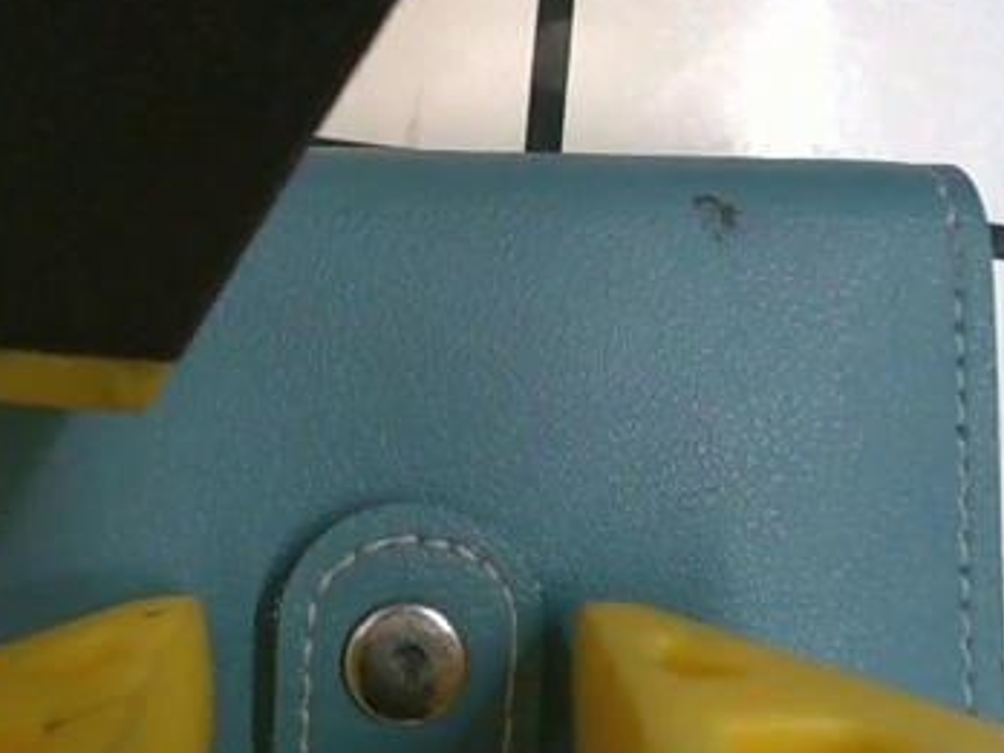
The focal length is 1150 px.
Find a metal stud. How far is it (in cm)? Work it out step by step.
Pixel: (405, 662)
Endpoints: (344, 663), (468, 663)
Size in the image = 468 - 344 = 124 px
True size ≈ 1.0 cm
Distance from the camera = focal length · true size / size in the image = 1150 · 1.0 / 124 = 9.3 cm
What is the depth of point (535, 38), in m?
0.126
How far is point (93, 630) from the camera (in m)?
0.083
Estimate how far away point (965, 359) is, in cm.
10.0
